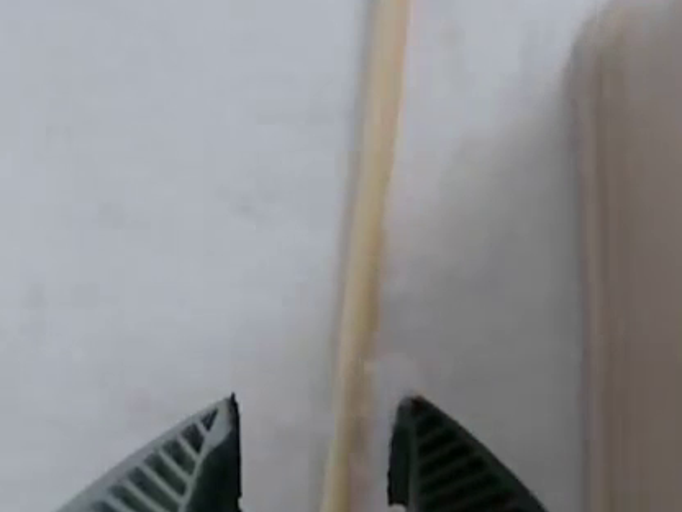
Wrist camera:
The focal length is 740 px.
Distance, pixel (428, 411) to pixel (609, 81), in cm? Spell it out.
seven centimetres

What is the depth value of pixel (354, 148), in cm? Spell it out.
fourteen centimetres

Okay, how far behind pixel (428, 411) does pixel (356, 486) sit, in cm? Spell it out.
two centimetres

